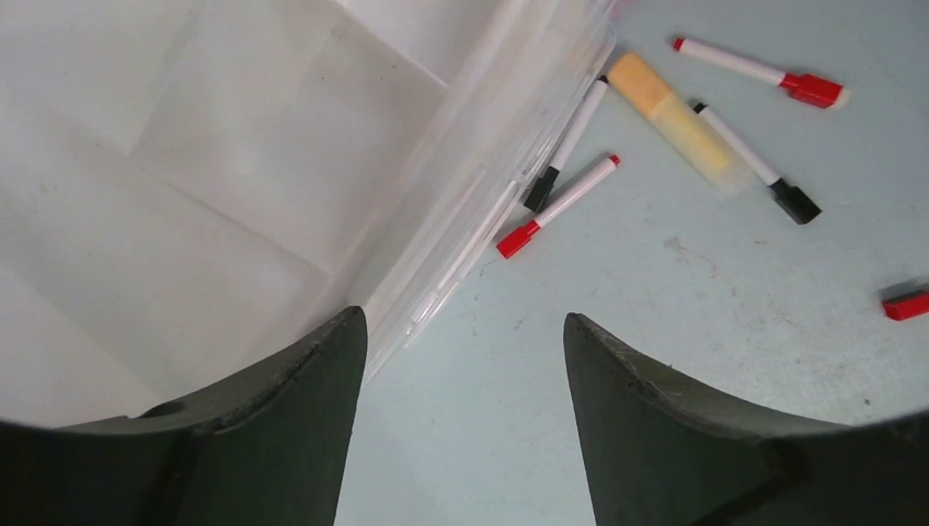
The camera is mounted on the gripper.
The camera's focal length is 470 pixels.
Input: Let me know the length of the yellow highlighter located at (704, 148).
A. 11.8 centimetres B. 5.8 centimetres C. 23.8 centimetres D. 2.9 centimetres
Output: A
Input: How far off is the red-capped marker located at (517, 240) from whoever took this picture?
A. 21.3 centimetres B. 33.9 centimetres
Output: B
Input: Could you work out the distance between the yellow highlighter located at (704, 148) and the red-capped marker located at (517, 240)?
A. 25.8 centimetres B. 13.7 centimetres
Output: B
